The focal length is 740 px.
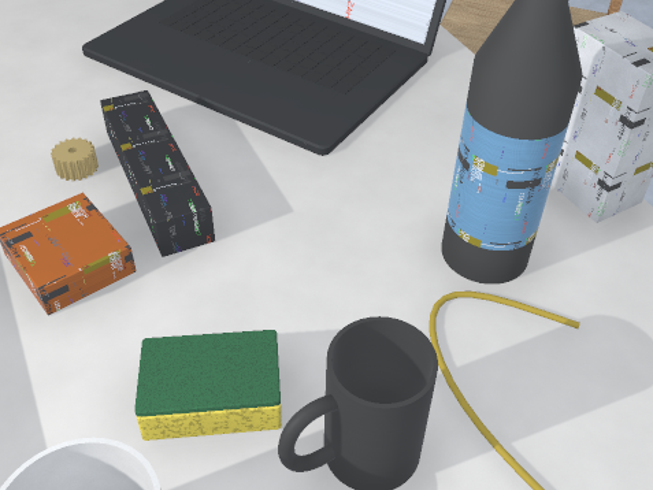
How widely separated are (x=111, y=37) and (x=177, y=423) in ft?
1.74

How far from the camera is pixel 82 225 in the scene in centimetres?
61.5

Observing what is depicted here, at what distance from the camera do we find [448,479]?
49.4 cm

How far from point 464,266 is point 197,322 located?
22.0cm

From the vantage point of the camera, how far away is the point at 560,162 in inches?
27.00

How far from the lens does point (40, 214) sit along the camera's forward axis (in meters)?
0.62

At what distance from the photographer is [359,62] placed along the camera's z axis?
2.744ft

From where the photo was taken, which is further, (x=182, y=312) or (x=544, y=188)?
(x=182, y=312)

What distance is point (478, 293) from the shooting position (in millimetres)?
602

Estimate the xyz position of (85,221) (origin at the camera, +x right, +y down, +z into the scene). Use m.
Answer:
(-0.197, -0.020, 0.618)

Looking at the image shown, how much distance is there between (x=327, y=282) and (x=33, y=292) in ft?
0.76

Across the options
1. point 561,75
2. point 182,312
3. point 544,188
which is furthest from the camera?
point 182,312

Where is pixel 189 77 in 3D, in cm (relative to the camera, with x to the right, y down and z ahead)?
(-14.8, -18.2, 80.7)

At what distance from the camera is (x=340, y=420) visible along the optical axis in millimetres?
446

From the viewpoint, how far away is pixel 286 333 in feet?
1.90

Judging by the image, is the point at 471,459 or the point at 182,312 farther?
the point at 182,312

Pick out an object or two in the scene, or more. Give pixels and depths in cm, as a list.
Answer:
- laptop [303,7]: 92.0 cm
- box [620,112]: 60.0 cm
- gear [74,159]: 68.8 cm
- bottle [519,107]: 49.4 cm

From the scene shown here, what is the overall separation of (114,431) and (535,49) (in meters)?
0.38
